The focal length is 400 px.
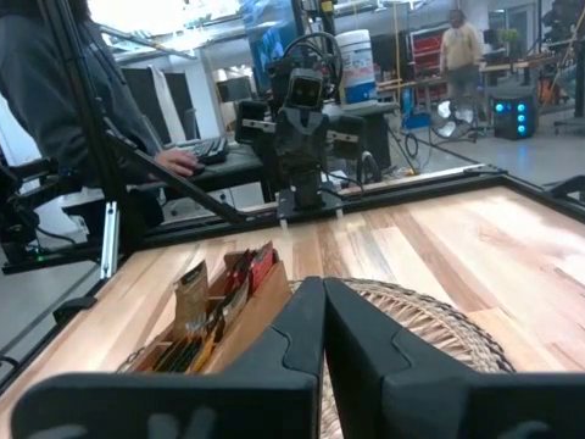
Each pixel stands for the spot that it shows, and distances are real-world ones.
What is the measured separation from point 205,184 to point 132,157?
0.397m

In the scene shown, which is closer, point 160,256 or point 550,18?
point 160,256

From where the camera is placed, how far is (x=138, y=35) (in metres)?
4.577

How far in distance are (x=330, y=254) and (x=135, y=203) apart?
433mm

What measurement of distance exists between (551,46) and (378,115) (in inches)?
172.04

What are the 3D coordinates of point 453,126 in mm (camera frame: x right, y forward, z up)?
(1916, 4720, 1108)

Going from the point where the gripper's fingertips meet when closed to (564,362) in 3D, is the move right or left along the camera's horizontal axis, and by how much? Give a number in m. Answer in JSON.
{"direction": "right", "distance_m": 0.213}

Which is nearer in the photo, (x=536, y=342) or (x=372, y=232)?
(x=536, y=342)

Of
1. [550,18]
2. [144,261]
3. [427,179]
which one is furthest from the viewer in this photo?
[550,18]

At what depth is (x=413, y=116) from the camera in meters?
4.735

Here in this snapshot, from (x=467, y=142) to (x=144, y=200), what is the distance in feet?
15.748

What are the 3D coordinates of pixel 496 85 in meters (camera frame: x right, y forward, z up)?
(2.321, 4.518, 1.519)

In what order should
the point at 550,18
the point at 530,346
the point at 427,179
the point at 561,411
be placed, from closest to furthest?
the point at 561,411 → the point at 530,346 → the point at 427,179 → the point at 550,18

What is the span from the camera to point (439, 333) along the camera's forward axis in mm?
378

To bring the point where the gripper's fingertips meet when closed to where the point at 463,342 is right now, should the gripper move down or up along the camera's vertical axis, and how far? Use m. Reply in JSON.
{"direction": "down", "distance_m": 0.093}

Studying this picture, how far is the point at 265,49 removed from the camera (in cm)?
134.9

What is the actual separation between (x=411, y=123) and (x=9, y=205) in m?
4.587

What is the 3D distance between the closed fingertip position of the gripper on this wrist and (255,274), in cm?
30.2

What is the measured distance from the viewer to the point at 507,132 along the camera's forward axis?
15.240 ft

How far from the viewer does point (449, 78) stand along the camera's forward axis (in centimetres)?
454.4

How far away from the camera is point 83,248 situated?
2.677 feet

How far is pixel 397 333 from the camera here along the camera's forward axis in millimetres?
72

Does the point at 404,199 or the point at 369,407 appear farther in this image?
the point at 404,199

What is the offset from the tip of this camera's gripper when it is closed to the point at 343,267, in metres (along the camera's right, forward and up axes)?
(0.062, 0.443, -0.048)

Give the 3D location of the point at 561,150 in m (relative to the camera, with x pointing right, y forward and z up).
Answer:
(2.649, 3.917, 0.679)

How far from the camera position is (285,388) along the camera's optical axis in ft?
0.115

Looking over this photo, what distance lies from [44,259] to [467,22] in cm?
485.1
